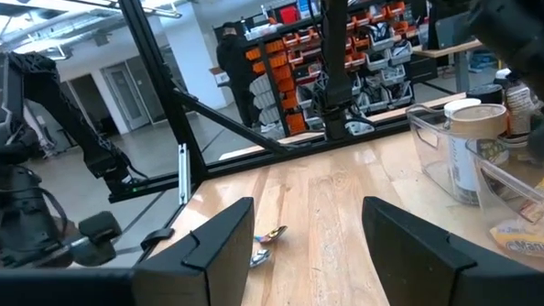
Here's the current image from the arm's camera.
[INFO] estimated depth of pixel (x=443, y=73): 3.48 m
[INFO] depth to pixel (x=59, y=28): 4.60 m
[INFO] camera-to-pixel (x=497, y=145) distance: 0.33 m
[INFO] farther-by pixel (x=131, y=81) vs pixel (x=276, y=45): 2.43 m
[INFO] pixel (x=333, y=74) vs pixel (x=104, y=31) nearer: Pixel (x=333, y=74)
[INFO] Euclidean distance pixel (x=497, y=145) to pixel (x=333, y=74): 0.35 m
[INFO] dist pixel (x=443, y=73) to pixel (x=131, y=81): 4.58 m
